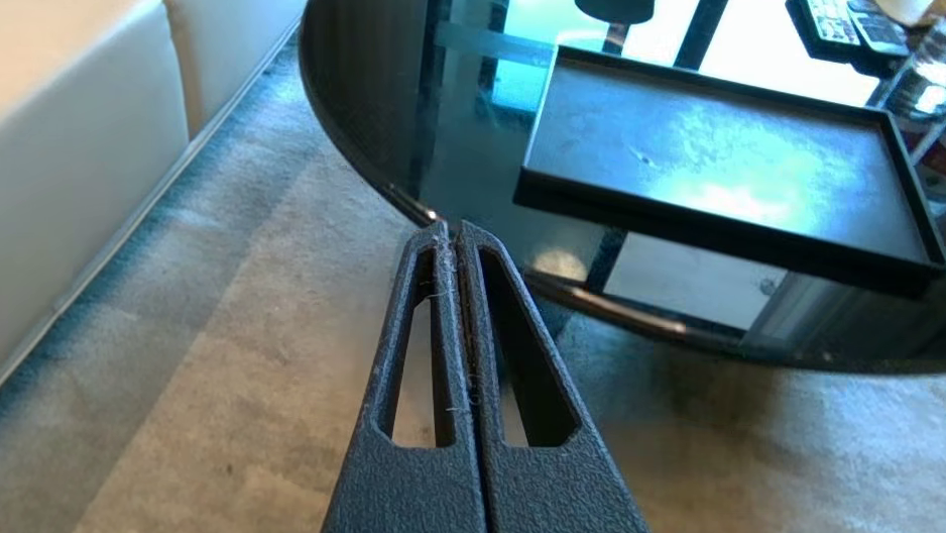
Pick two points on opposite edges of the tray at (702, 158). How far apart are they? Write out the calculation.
Physical span: about 35.5 cm
Endpoints: (535, 118), (928, 214)
Span in pixels = sqrt((928 - 535)^2 + (214 - 118)^2) = 405 px
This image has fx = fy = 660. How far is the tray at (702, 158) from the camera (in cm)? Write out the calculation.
Depth = focal length * physical span / span in pixels = 660 * 35.5 / 405 = 57.9 cm
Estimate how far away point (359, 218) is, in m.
1.191
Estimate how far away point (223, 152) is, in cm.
130.0
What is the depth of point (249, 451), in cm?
87.5
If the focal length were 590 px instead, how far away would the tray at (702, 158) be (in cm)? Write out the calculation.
Depth = focal length * physical span / span in pixels = 590 * 35.5 / 405 = 51.7 cm
